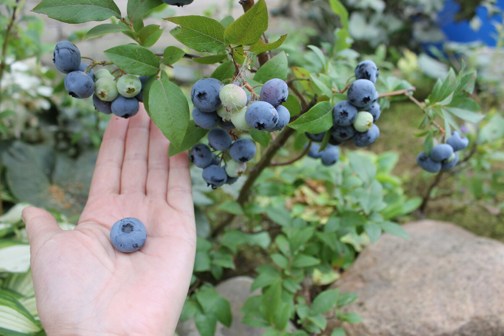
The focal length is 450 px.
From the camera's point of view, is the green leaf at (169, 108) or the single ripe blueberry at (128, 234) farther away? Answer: single ripe blueberry
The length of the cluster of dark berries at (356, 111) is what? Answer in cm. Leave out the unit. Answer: 5.7
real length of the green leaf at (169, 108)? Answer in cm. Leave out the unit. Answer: 4.7
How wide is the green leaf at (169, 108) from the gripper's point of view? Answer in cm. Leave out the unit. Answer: 2.4
